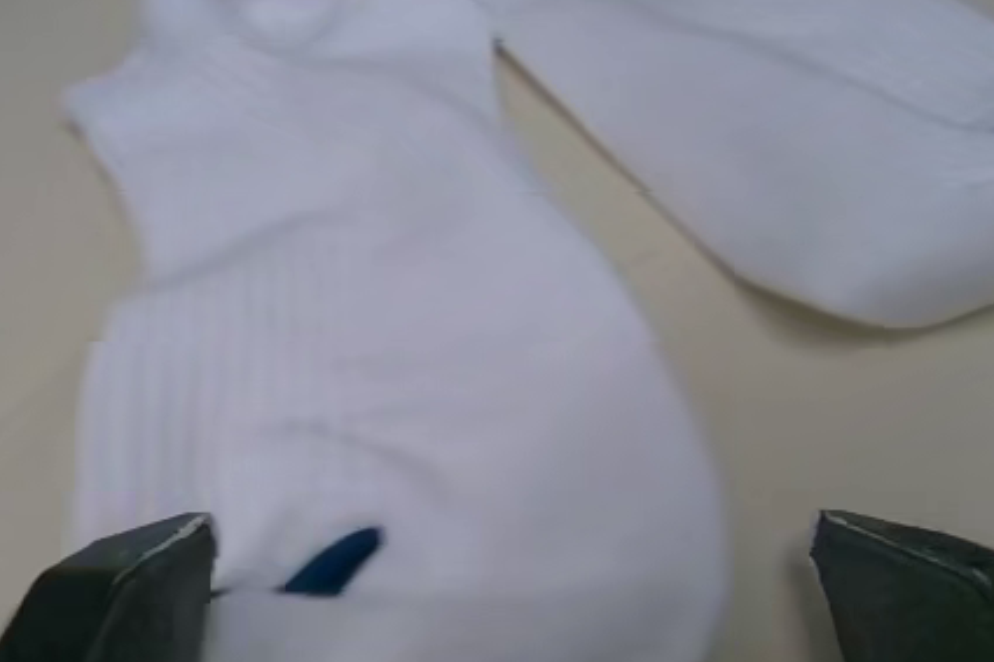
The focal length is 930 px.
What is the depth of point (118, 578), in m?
0.07
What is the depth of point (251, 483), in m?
0.12
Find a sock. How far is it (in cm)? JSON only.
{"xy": [375, 359], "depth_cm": 13.6}
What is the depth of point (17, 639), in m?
0.07
